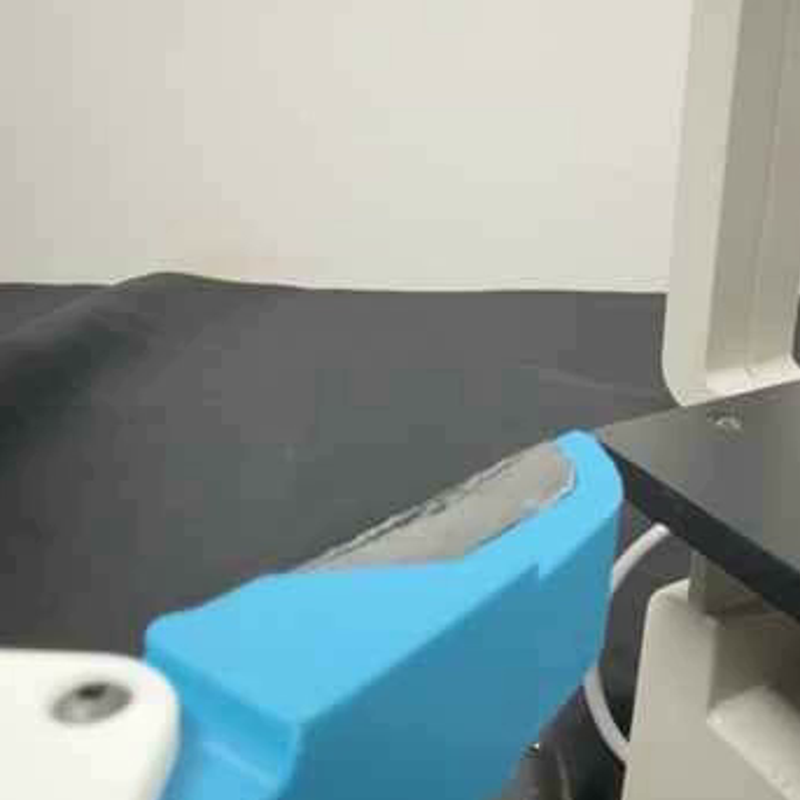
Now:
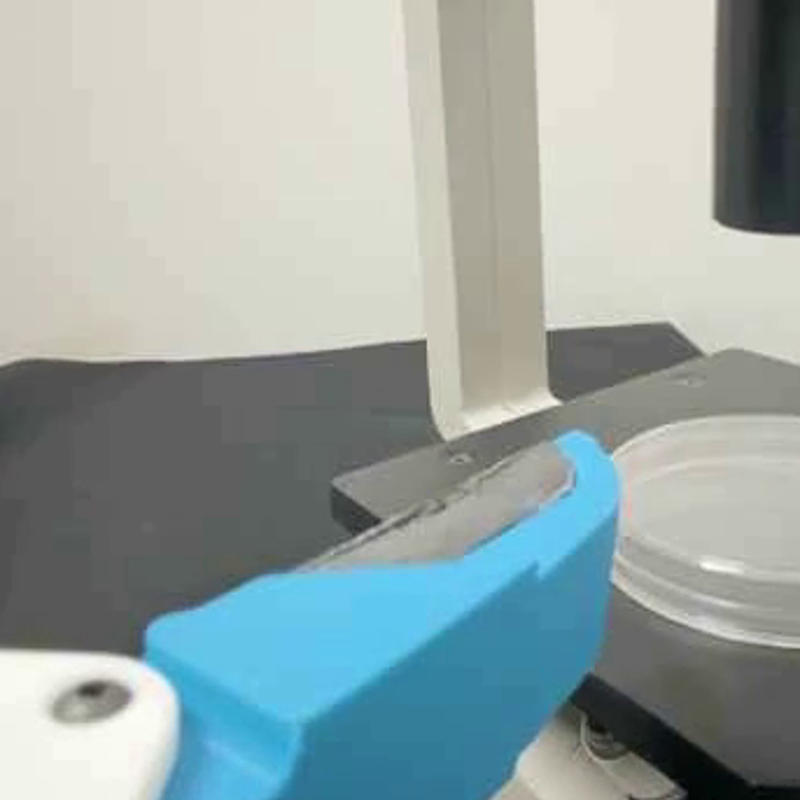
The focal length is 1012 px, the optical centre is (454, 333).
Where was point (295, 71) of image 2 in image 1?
[461, 0]
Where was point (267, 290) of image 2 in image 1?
[407, 226]
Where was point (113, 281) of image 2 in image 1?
[255, 203]
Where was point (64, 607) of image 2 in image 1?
[214, 524]
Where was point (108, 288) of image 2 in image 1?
[250, 209]
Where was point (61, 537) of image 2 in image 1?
[208, 454]
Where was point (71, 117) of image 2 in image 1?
[230, 33]
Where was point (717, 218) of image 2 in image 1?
out of view
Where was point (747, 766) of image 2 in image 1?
out of view
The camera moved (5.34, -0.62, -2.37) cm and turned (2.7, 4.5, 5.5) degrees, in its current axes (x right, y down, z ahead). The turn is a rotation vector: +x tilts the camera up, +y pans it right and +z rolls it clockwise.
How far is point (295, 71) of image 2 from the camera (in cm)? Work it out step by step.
Match in image 1: (461, 0)
Lens distortion: small
Corrected for the turn = (461, 0) rotated by (-2.7, -4.5, -5.5) degrees = (353, 56)
Parallax in x = 353 - 295 = 58 px
Pixels from centre = 353 - 454 = -101 px
Depth = (focal length · move right - pixels from centre · move ahead) / parallax = (1012 · 5.34 - (-101) · (-2.37)) / 58 = (5404.08 - 239.37) / 58 = 5164.71 / 58 = 89.0 cm
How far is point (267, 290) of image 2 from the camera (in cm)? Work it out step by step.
Match in image 1: (407, 226)
Lens distortion: small
Corrected for the turn = (407, 226) rotated by (-2.7, -4.5, -5.5) degrees = (320, 282)
Parallax in x = 320 - 267 = 53 px
Pixels from centre = 320 - 454 = -134 px
Depth = (focal length · move right - pixels from centre · move ahead) / parallax = (1012 · 5.34 - (-134) · (-2.37)) / 53 = (5404.08 - 317.58) / 53 = 5086.5 / 53 = 96.0 cm
